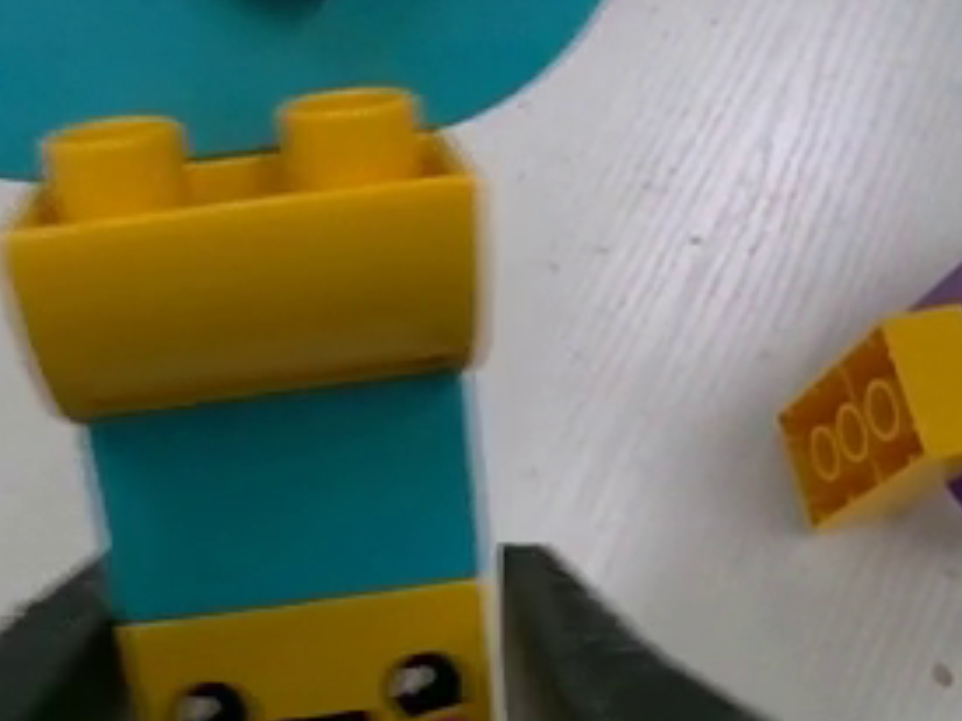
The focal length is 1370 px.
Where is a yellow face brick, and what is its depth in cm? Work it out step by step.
Location: (358, 684)
Edges: (140, 717), (487, 670)
Apparent span = sqrt((487 - 140)^2 + (717 - 670)^2) = 350 px
Actual span ≈ 3.0 cm
Distance from the camera = focal length * actual span / apparent span = 1370 * 3.0 / 350 = 11.7 cm
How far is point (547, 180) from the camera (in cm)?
38.2
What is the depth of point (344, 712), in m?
0.119
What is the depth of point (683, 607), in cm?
34.5
